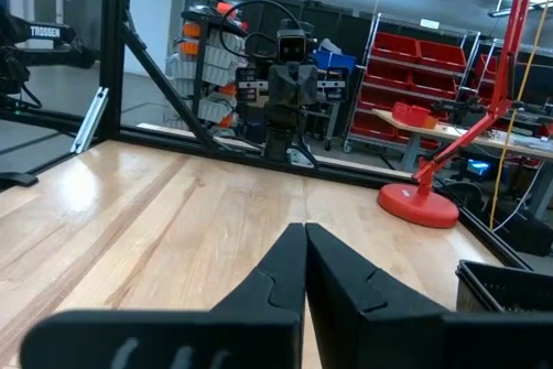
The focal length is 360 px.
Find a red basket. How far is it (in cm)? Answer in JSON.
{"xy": [397, 47], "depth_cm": 429.5}
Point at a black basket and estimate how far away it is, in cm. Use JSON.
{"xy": [514, 293], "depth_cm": 37.9}
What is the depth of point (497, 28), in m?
4.565
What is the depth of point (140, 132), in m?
0.799
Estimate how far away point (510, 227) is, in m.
2.854
